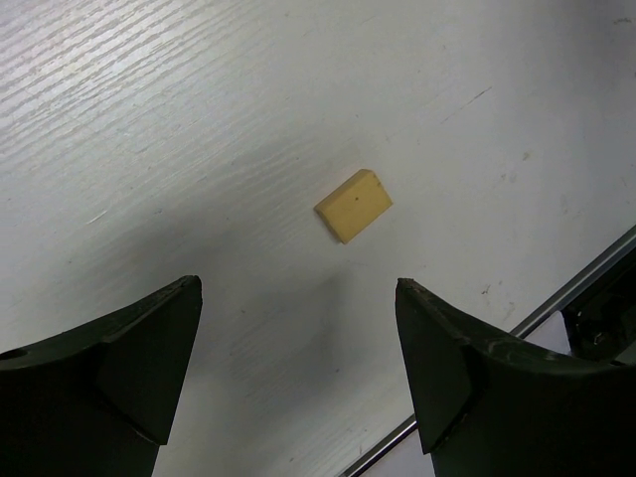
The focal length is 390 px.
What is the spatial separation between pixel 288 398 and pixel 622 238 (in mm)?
270

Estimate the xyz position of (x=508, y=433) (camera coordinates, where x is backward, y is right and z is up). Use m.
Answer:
(-0.065, 0.033, -0.032)

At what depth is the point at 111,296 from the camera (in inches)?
6.70

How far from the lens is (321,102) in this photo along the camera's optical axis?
182mm

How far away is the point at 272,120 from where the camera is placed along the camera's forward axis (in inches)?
6.95

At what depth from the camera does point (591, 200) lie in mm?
265

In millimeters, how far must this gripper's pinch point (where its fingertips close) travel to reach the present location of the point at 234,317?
58

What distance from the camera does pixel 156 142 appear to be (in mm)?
162

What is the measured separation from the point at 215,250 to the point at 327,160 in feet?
0.23

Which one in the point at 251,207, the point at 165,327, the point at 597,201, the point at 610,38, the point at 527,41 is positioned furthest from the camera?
the point at 597,201

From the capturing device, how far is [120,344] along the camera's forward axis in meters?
0.09

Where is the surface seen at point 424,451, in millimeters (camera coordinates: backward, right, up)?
(-113, 33, -61)

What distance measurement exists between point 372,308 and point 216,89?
139 millimetres

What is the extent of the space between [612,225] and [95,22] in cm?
33.6

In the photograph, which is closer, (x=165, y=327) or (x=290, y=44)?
(x=165, y=327)

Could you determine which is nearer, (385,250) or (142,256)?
(142,256)

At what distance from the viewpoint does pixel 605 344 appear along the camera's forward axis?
0.30 metres

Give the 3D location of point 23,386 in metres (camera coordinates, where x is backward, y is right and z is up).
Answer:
(-0.058, -0.043, -0.022)

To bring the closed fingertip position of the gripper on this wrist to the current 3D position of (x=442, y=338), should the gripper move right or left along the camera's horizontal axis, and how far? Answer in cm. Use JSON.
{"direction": "right", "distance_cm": 3.8}

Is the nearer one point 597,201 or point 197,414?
point 197,414

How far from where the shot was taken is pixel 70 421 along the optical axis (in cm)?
6.9

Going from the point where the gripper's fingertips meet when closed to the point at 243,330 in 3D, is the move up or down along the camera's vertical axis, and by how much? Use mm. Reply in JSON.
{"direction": "down", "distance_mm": 28}

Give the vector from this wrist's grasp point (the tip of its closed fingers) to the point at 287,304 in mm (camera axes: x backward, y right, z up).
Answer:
(-52, -6, -15)

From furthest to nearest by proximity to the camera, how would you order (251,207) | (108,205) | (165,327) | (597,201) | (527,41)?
(597,201)
(527,41)
(251,207)
(108,205)
(165,327)

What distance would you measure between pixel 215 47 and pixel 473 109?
0.458 ft

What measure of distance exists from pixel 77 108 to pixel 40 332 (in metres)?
0.09

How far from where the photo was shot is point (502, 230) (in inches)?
9.53
